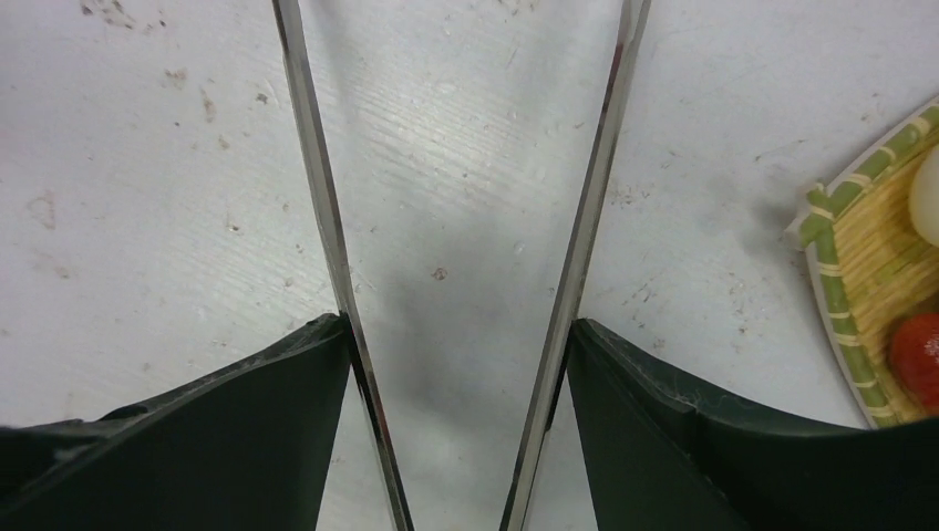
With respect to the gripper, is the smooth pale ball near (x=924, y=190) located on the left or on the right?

right

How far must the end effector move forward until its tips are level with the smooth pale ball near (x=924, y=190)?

3.8 centimetres

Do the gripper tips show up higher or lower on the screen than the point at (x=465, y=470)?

higher

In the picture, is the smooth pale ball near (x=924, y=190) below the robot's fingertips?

no

